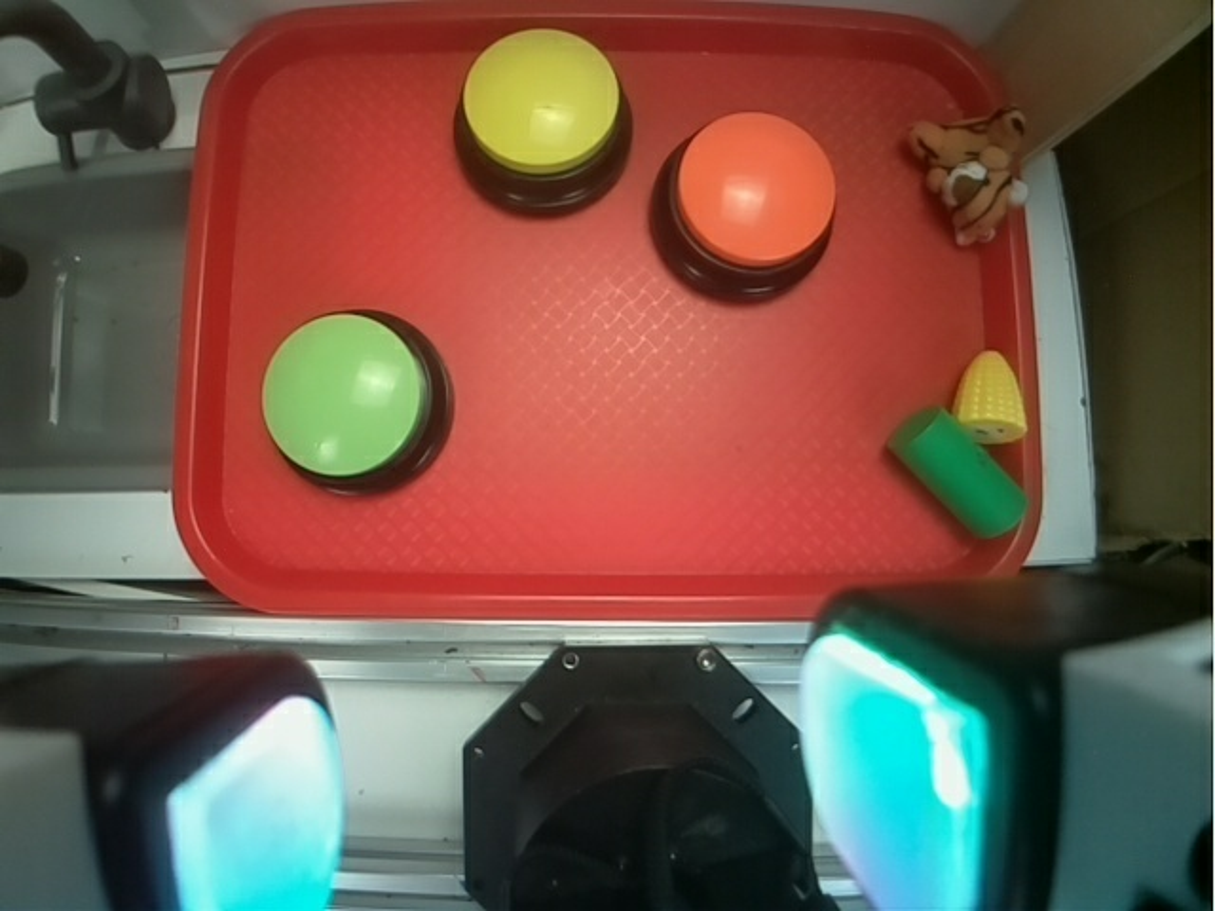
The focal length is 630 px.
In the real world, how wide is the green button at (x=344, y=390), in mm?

Around 68 mm

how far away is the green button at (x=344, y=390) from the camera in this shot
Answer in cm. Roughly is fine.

Around 26 cm

